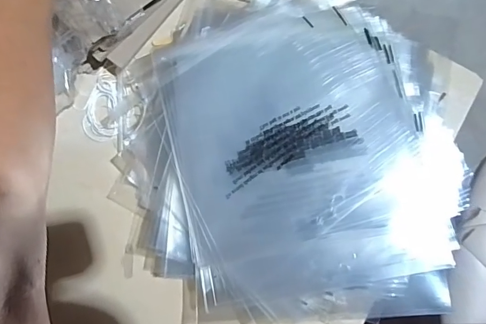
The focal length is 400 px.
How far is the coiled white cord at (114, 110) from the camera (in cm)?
37.4
